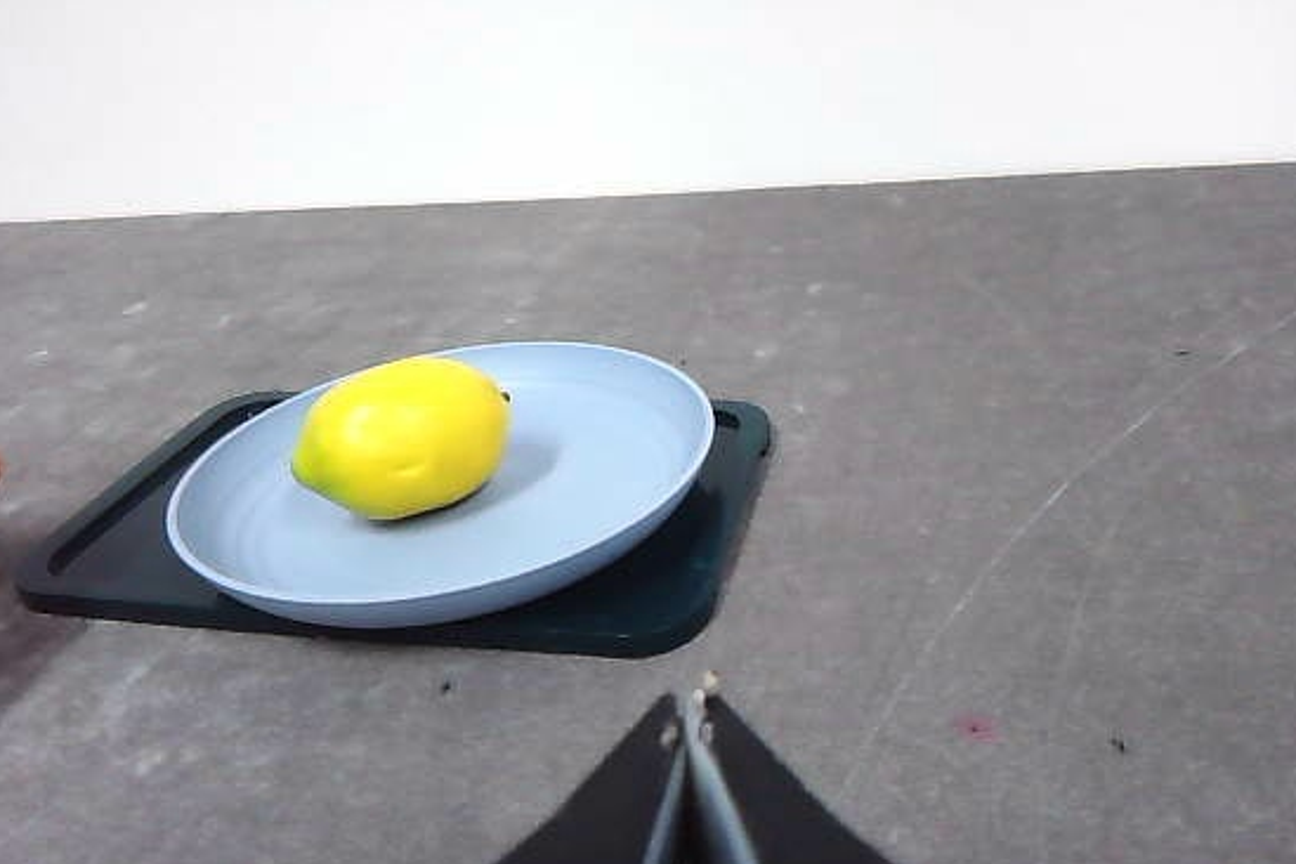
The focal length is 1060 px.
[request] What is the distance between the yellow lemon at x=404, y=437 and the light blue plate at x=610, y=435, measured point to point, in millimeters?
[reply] The straight-line distance between the yellow lemon at x=404, y=437 and the light blue plate at x=610, y=435 is 94 millimeters.
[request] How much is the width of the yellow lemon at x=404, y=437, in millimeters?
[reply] The real-world width of the yellow lemon at x=404, y=437 is close to 52 millimeters.
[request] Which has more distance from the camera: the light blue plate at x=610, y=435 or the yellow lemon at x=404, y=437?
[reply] Of the yellow lemon at x=404, y=437 and the light blue plate at x=610, y=435, the more distant from the viewpoint is the light blue plate.
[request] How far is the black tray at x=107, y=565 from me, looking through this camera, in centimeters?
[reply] Along the camera's viewing axis, the black tray at x=107, y=565 is 39.8 centimeters out.
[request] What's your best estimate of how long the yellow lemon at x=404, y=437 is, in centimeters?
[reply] The length of the yellow lemon at x=404, y=437 is about 7.8 centimeters.
